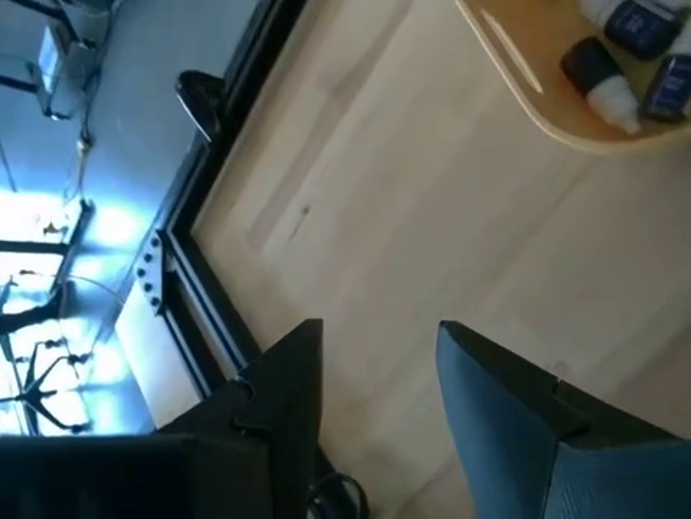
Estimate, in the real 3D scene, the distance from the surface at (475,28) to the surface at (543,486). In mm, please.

Close to 174 millimeters.

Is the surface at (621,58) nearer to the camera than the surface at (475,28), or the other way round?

The surface at (475,28) is closer.

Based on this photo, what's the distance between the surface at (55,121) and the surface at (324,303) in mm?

~3430 millimeters

